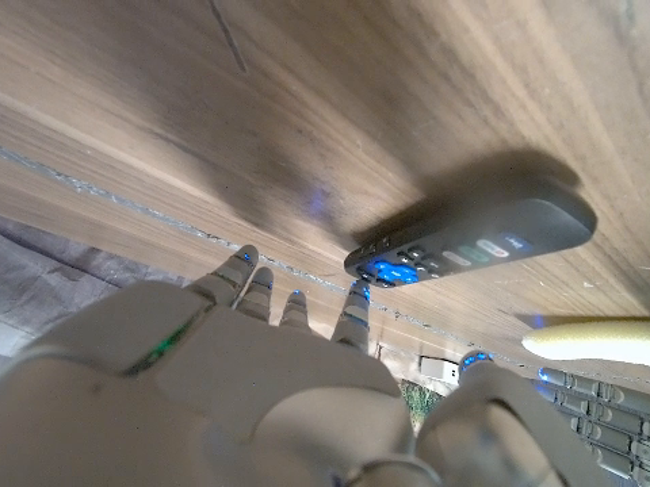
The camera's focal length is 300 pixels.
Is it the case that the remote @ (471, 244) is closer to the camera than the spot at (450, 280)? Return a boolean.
True
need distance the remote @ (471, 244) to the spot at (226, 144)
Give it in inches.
Straight line: 4.5 in.
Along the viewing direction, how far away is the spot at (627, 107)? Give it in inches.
The depth is 3.3 in.
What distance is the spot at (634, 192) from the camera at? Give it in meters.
Estimated at 0.111 m.
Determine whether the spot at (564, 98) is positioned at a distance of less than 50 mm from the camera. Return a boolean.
False
